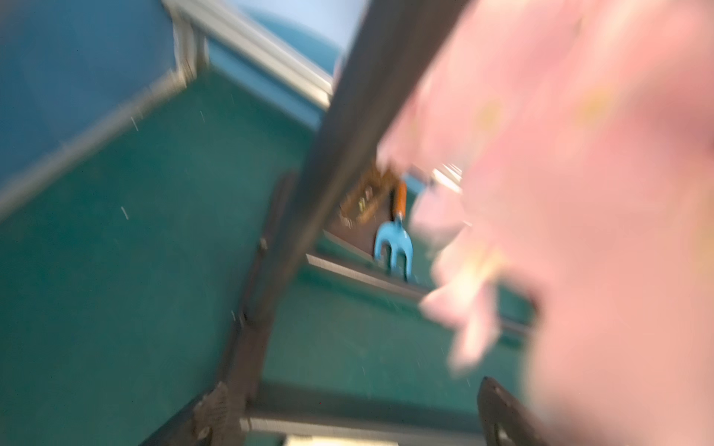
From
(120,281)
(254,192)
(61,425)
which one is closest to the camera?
(61,425)

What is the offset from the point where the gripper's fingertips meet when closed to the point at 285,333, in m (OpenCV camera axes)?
(-0.071, 0.040, 0.171)

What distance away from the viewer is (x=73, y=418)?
0.177 meters

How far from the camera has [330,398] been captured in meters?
0.258

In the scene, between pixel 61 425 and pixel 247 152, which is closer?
pixel 61 425

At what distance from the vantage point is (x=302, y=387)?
0.250 meters

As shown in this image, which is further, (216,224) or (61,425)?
(216,224)

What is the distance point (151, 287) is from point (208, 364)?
0.086 m

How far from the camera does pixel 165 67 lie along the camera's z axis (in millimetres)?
345

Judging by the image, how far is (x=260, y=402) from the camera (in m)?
0.225

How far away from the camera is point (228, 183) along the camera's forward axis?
0.314 meters

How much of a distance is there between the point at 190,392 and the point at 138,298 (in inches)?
8.45

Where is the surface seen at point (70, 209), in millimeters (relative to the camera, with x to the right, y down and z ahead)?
(-262, -30, 231)

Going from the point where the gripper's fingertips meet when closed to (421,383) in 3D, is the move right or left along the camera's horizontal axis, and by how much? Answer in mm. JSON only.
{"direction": "right", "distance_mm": 87}

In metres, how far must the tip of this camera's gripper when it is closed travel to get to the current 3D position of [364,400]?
0.210

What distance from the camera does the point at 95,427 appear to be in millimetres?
177

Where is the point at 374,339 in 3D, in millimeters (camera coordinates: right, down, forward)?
(28, 113, 311)

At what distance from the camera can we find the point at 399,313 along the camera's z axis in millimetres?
346

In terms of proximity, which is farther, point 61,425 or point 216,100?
point 216,100

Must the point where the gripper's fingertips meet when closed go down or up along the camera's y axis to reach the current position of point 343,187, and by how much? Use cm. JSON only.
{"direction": "up", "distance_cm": 7.0}

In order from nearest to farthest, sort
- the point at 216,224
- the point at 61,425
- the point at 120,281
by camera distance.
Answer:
the point at 61,425 < the point at 120,281 < the point at 216,224

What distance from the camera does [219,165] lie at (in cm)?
32.0

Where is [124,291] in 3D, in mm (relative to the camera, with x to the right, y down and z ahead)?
(-203, 40, 221)

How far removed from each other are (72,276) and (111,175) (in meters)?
0.105

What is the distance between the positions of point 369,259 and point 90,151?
33.5cm

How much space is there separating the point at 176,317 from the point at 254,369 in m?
0.088

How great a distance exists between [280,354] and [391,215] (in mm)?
257
